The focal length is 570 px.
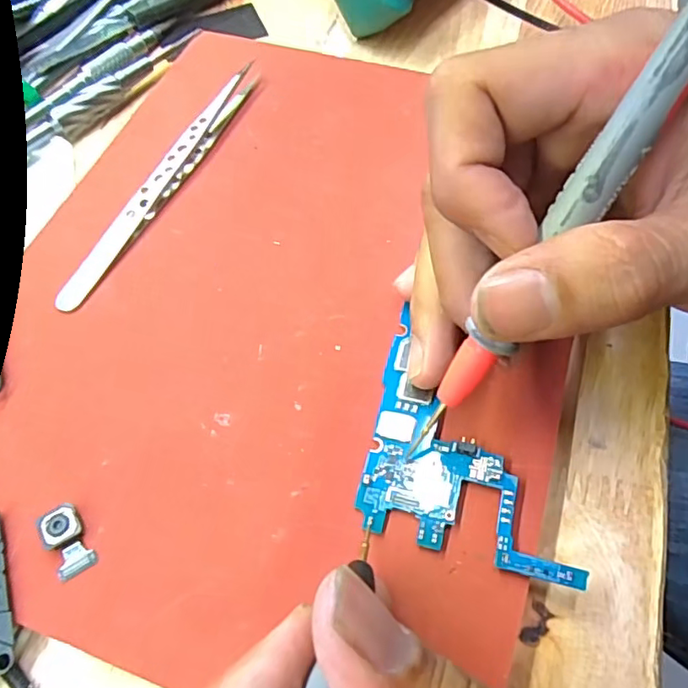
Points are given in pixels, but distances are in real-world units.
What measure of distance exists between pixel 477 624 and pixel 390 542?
2.9 cm

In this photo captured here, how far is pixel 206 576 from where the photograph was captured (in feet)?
0.492

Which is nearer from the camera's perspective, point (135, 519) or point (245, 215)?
point (135, 519)

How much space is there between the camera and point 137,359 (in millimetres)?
184

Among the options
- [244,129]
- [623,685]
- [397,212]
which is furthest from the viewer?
[244,129]

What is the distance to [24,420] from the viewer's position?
0.174m

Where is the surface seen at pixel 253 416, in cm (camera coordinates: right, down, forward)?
(-2.8, 2.2, 17.2)

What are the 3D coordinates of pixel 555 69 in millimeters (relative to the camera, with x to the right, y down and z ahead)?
(45, -58, 120)

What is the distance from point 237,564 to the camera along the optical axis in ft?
0.495

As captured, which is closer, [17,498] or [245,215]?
[17,498]

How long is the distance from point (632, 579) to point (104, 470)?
15.1cm

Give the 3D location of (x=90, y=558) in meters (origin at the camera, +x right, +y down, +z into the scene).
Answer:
(-0.068, 0.058, 0.152)

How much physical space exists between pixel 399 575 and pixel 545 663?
0.138 ft

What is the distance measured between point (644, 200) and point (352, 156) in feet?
0.402

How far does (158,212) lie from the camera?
216 millimetres

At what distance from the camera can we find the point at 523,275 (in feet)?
0.393

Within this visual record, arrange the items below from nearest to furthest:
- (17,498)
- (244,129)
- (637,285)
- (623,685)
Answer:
1. (637,285)
2. (623,685)
3. (17,498)
4. (244,129)

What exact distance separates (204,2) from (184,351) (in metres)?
0.208

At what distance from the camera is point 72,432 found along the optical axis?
0.561 feet

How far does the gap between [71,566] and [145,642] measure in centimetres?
2.9

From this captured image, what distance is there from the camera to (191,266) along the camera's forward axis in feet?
0.660

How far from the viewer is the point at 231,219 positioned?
21.3 centimetres

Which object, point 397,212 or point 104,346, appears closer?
point 104,346
